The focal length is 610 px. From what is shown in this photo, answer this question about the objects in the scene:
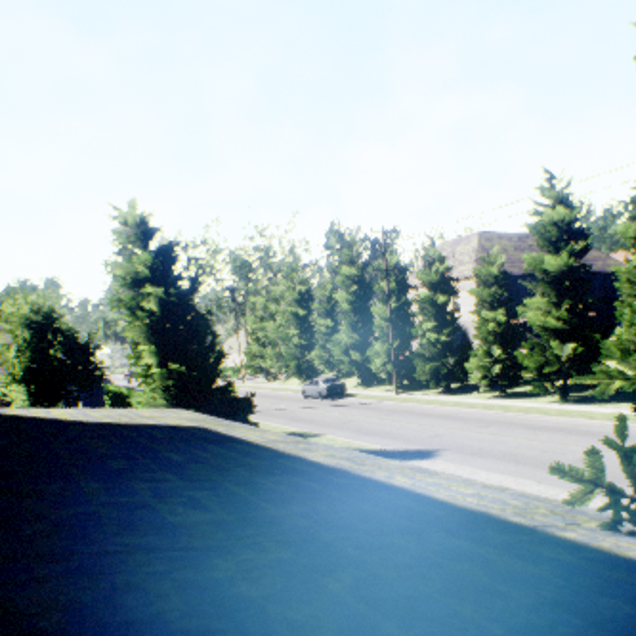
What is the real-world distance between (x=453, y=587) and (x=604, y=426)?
24.4 meters

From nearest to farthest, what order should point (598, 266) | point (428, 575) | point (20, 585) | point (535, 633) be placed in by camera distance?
point (535, 633) → point (20, 585) → point (428, 575) → point (598, 266)

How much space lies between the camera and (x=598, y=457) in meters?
4.13

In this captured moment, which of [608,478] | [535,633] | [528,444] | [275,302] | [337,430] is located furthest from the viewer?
[275,302]

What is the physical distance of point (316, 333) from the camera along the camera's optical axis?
190 ft

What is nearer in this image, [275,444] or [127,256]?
[275,444]

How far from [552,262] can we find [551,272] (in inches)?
43.8

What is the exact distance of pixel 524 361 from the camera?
3185 cm

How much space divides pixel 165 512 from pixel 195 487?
0.99m

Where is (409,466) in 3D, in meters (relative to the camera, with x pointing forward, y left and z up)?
(7.28, -1.14, -1.84)

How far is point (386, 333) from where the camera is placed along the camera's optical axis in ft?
157

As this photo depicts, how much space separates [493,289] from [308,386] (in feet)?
57.4

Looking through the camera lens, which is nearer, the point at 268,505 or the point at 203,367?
the point at 268,505

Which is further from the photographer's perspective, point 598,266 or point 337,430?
point 598,266

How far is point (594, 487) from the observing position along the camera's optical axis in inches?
159

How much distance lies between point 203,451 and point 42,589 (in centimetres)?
511

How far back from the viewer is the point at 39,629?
196cm

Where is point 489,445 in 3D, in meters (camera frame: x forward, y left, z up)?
(22.43, -6.59, -4.90)

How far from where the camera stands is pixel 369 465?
7191 mm

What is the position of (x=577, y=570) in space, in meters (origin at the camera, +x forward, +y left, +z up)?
(2.99, -1.38, -1.34)

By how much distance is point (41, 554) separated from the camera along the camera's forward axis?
2.77 meters

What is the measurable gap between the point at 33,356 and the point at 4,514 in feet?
83.7

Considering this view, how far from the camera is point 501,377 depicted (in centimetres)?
3652
